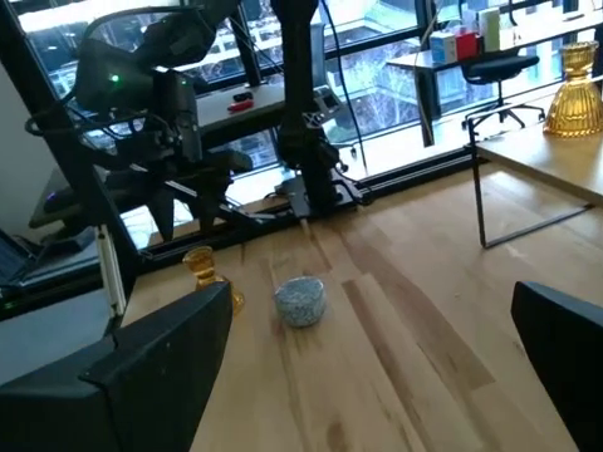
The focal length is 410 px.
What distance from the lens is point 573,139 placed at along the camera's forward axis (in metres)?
0.415

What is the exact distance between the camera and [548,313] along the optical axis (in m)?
0.086

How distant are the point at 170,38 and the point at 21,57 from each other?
0.788 feet

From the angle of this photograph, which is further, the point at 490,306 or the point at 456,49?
the point at 456,49

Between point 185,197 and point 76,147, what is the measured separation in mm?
235

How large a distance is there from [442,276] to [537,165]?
18.4 centimetres

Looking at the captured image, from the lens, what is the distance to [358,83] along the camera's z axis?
11.771ft

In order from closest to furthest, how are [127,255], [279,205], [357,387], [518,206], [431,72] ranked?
[357,387], [518,206], [127,255], [279,205], [431,72]

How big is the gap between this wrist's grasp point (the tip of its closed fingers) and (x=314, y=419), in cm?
31.0

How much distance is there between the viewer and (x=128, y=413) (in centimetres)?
6.5

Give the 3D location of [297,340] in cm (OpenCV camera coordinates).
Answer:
(-0.4, 13.4, 47.7)

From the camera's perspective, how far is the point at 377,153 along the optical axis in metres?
3.332

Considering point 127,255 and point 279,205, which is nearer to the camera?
point 127,255

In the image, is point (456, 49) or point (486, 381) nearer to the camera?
point (486, 381)

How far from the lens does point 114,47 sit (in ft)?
1.582

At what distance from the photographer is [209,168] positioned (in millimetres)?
516

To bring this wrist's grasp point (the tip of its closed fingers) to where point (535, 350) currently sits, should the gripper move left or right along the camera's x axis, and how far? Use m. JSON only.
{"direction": "right", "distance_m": 0.034}

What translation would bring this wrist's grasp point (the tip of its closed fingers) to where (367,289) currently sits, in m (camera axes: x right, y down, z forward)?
(0.065, 0.064, 0.419)

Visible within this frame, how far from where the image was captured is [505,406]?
1.074 feet

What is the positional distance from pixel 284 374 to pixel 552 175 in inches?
13.17

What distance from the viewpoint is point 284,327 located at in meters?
0.507

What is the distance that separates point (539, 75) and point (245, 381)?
3960mm

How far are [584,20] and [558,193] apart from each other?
2.825m

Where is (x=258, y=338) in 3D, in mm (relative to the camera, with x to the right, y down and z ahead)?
(-52, 137, 502)

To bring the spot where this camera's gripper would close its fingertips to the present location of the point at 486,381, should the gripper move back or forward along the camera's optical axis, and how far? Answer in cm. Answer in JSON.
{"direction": "forward", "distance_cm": 24.7}

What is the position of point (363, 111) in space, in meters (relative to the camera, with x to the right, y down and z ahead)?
(0.568, -1.040, 3.644)

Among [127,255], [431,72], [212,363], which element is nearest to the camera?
[212,363]
